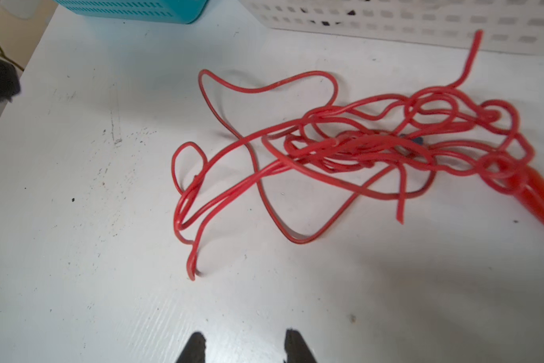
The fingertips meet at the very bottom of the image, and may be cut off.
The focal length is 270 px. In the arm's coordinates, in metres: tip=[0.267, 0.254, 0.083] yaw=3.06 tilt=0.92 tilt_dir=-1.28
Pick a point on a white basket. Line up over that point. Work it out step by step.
White basket: at (534, 7)
Going straight down, the gripper lands at: (295, 329)
Error right in the picture ≈ 0.123 m
Error up in the picture ≈ 0.119 m
Picture right, in the arm's axes = (cos(yaw), sin(yaw)) = (cos(3.06), sin(3.06)) = (-0.997, 0.082)
Picture up, in the arm's axes = (-sin(yaw), cos(yaw)) = (-0.082, -0.997)
Move = error right × picture right + error up × picture up = 0.123 × (-0.997, 0.082) + 0.119 × (-0.082, -0.997) = (-0.132, -0.109) m
New position = tip + move = (0.267, 0.254) + (-0.132, -0.109) = (0.135, 0.145) m
Length of the move = √((-0.132)² + (-0.109)²) = 0.171 m
Lined up before moving (within 0.02 m)? 0.171 ≥ 0.02, so no
